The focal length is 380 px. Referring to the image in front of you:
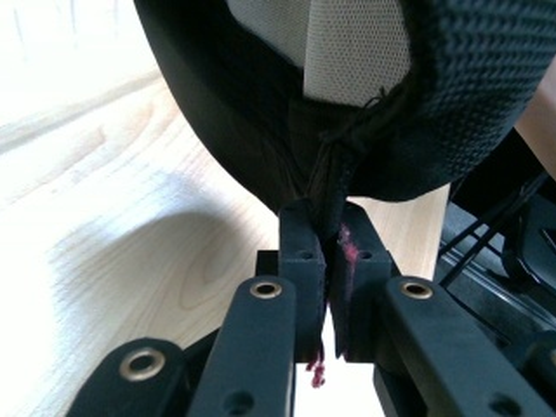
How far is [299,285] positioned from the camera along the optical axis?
0.265ft

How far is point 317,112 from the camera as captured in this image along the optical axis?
12.0 cm

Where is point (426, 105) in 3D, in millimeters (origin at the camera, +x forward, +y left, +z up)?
(69, -27, 19)

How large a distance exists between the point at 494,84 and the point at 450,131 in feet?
0.039

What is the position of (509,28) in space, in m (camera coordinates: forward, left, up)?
(0.062, -0.039, 0.030)

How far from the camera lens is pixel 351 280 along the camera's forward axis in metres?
0.081

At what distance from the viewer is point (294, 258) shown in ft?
0.264

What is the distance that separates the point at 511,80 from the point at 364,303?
0.172ft

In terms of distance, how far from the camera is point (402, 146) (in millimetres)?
81

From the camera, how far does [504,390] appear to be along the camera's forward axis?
50mm

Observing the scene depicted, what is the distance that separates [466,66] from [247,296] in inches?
2.20

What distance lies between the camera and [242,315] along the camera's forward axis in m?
0.065

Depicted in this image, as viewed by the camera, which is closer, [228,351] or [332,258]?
[228,351]

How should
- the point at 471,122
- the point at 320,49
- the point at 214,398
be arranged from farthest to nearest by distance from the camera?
the point at 320,49 → the point at 471,122 → the point at 214,398

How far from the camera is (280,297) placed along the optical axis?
70 mm

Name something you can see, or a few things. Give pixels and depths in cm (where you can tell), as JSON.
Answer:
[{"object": "table", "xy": [44, 216]}, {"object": "cap", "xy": [330, 105], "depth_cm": 11.6}]

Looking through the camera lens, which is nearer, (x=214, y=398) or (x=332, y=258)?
(x=214, y=398)
